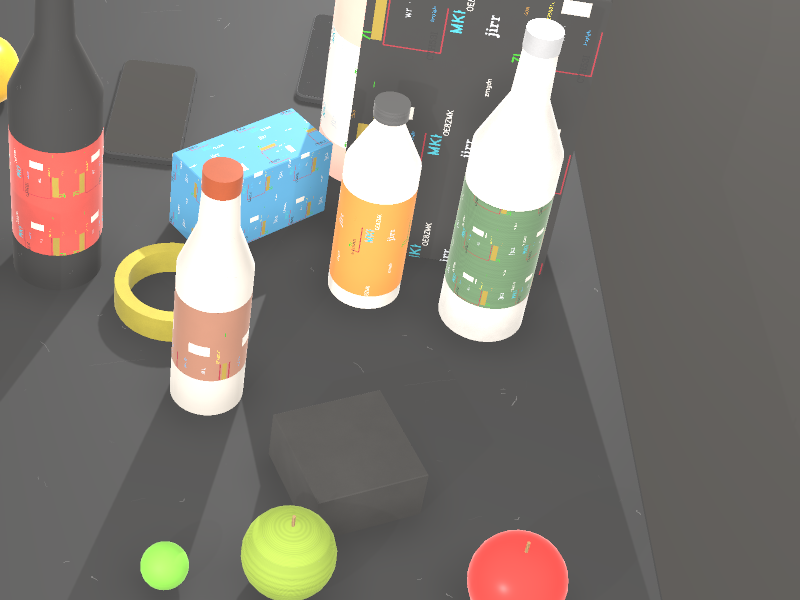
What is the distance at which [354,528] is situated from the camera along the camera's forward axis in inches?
48.79

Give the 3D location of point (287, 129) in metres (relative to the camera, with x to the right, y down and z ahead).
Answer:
(-0.102, -0.155, 1.467)

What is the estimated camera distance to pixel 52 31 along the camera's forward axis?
48.75 inches

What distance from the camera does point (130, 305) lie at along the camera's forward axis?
1356mm

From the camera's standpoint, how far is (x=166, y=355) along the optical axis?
1.352 meters

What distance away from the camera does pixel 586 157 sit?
8.323 feet

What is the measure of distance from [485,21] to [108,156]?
0.418 metres

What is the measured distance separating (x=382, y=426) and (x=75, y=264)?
315mm

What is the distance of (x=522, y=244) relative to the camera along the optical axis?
1343 mm

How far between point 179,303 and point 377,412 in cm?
17.7

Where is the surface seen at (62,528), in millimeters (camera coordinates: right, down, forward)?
(-252, 171, 1208)

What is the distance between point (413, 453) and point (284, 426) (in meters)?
0.102

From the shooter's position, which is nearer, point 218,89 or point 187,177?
point 187,177

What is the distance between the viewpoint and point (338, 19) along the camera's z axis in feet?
4.765

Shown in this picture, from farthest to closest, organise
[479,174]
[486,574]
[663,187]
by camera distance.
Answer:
[663,187] → [479,174] → [486,574]

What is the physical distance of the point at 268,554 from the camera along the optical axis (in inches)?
45.14

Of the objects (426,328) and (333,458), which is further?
(426,328)
